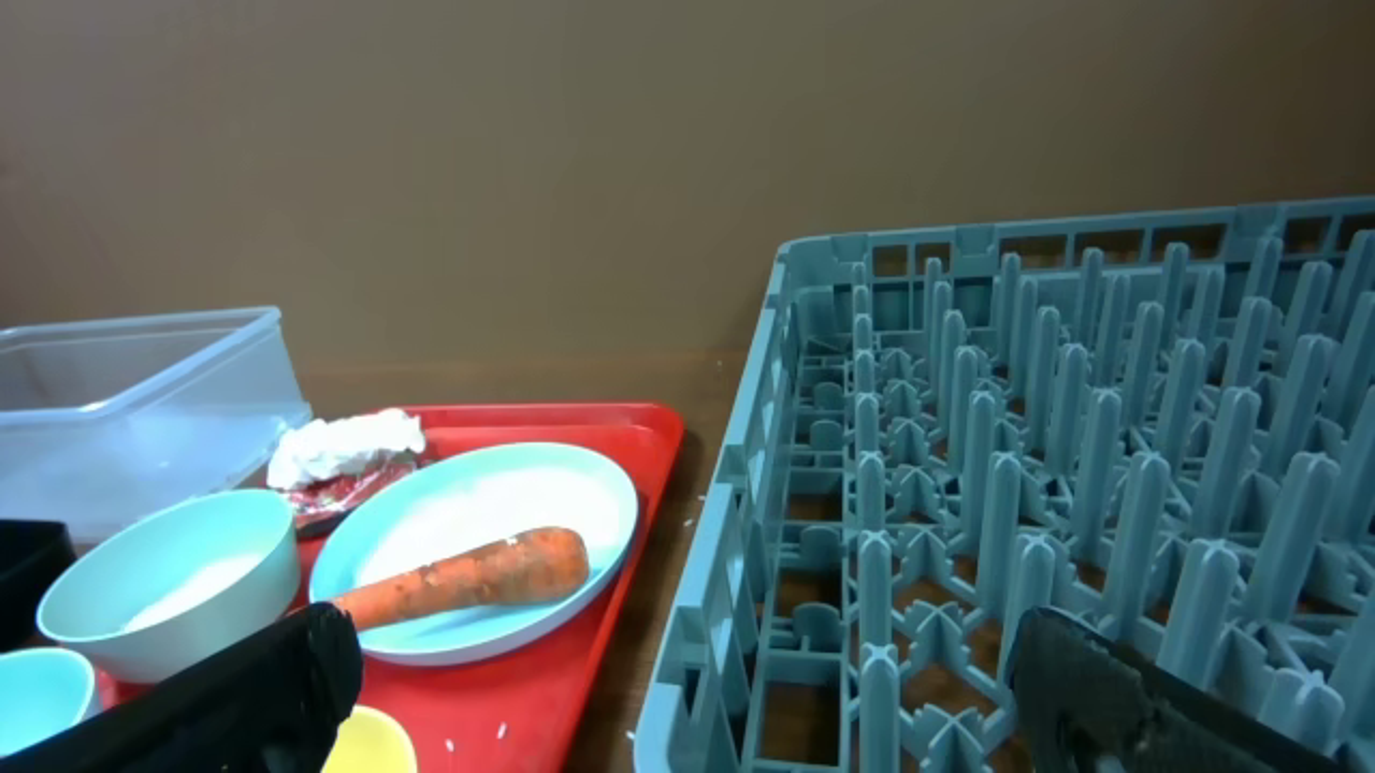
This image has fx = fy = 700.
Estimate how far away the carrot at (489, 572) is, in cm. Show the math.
True span ≈ 12.2 cm
Edges: (333, 597), (590, 557)
Span in pixels = sqrt((590 - 333)^2 + (597 - 557)^2) = 260 px
Distance = focal length * true span / span in pixels = 700 * 12.2 / 260 = 32.8 cm
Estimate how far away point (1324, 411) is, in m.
0.372
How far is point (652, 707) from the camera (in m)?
0.185
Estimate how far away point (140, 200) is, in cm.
68.4
